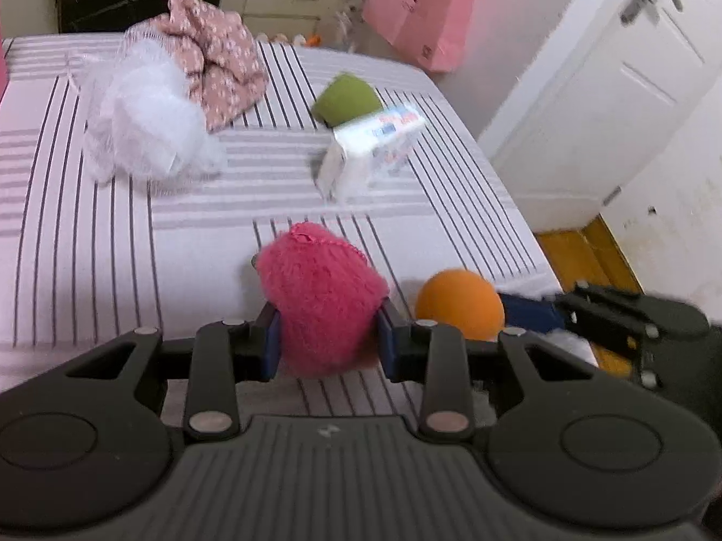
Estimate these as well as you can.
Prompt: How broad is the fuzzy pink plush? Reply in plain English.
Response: Measured across, the fuzzy pink plush comes to 41 mm.

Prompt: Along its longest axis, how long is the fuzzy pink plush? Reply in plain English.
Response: The actual length of the fuzzy pink plush is close to 60 mm.

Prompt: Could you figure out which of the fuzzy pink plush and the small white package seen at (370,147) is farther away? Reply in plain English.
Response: Of the fuzzy pink plush and the small white package seen at (370,147), the more distant from the viewpoint is the small white package.

